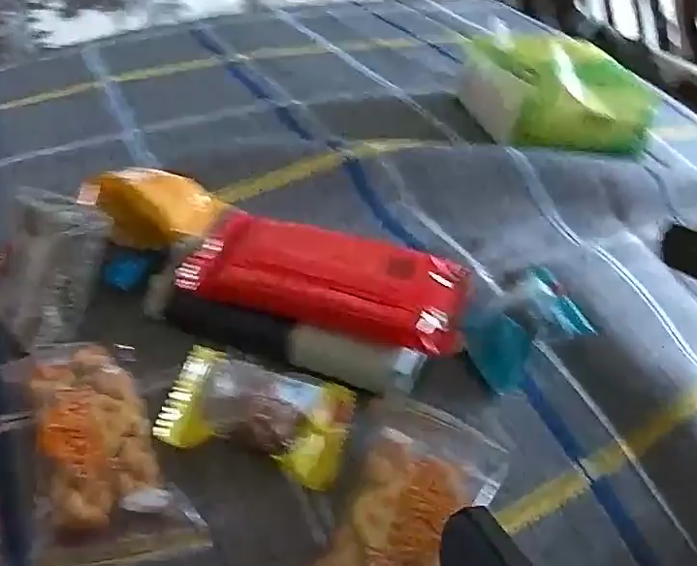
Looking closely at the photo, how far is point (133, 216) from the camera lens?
0.251 m

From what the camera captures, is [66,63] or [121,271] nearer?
[121,271]

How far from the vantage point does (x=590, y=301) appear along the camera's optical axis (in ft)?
0.933

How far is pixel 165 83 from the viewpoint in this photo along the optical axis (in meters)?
0.441

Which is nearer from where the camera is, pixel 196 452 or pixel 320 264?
pixel 196 452

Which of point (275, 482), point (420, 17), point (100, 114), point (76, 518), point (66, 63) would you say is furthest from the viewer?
point (420, 17)

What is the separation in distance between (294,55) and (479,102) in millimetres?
176

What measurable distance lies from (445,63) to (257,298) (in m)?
0.376

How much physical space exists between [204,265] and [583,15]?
1.303 m

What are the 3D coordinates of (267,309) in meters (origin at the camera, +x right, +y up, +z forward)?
(-0.032, -0.010, 0.231)

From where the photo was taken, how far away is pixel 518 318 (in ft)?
0.796

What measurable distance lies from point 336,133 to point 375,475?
25.4 centimetres

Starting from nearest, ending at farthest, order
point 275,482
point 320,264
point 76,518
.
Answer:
1. point 76,518
2. point 275,482
3. point 320,264

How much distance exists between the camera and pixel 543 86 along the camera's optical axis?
14.84 inches

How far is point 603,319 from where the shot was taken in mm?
276

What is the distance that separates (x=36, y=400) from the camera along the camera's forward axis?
18.5 cm

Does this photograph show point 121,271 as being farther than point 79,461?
Yes

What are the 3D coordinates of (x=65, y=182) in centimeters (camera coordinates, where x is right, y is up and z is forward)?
(-16.5, 6.3, 32.3)

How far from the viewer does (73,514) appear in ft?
0.533

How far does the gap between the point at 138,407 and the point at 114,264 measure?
0.088m

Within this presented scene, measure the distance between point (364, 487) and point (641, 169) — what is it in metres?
0.312

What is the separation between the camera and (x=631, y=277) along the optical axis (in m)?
0.305

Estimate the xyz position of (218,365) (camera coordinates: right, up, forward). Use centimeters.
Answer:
(-4.6, -3.0, 20.9)
